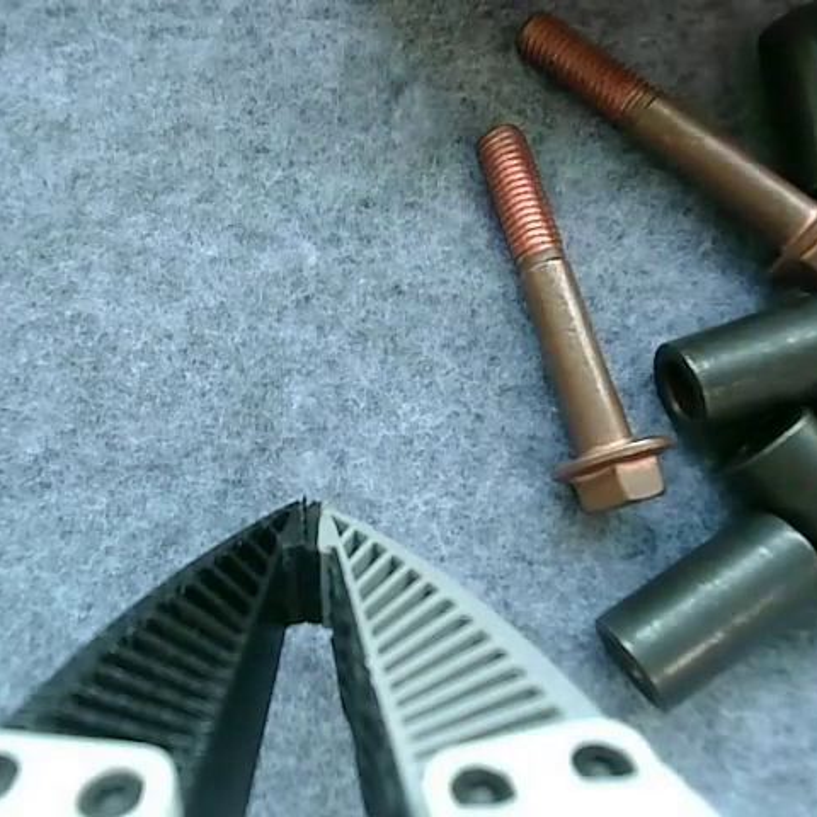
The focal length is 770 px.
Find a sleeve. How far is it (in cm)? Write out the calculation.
Position in the image: (717, 606)
Endpoints: (625, 672), (809, 543)
Size in pixels = √((809 - 625)² + (672 - 543)²) = 225 px
True size ≈ 3.3 cm
Distance from the camera = focal length · true size / size in pixels = 770 · 3.3 / 225 = 11.3 cm
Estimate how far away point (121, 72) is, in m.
0.145
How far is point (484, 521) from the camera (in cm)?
13.2
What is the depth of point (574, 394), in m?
0.127
